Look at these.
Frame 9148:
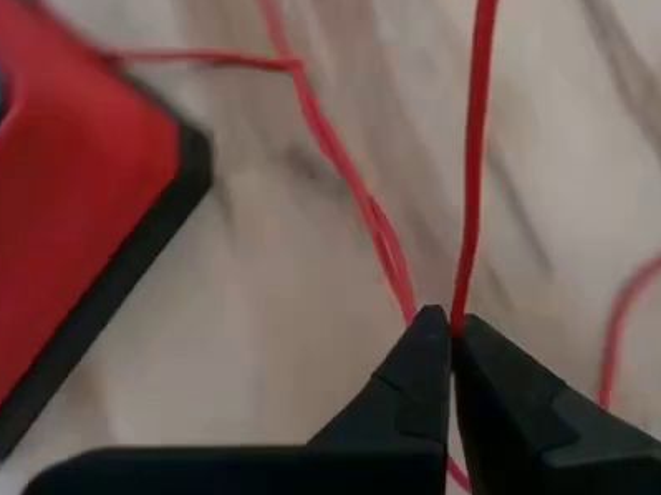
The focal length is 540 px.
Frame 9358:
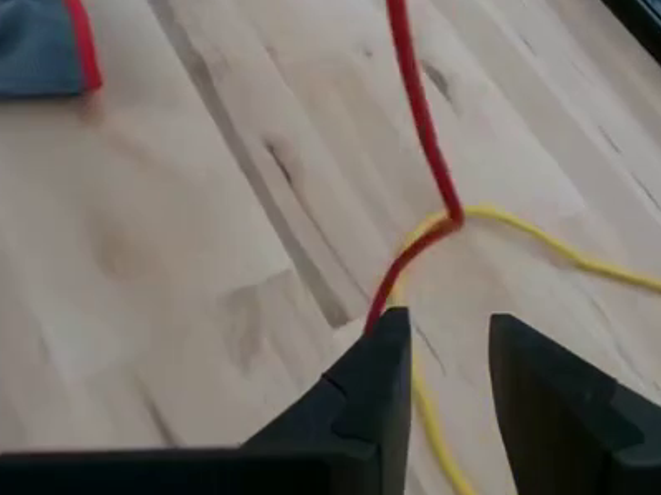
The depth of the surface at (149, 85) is 0.252 m.
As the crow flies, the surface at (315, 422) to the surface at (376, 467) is 0.009 m.
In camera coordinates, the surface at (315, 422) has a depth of 0.063 m.
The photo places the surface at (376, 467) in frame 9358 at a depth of 0.058 m.
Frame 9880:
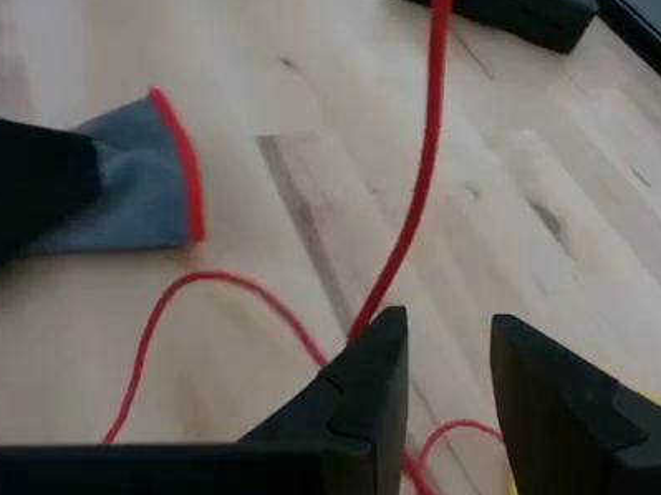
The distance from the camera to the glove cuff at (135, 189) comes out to 0.215 m.
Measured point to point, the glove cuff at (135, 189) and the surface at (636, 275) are 0.244 m apart.
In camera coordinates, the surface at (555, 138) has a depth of 0.326 m.
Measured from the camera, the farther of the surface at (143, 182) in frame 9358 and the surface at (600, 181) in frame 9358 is the surface at (600, 181) in frame 9358.
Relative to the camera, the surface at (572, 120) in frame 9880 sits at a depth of 0.343 m.
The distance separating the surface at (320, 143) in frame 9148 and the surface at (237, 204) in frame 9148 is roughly 0.027 m.
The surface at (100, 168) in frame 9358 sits 0.226 m from the camera.
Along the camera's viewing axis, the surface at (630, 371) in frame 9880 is 0.228 m out.
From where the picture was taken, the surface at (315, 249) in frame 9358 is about 0.232 m away.
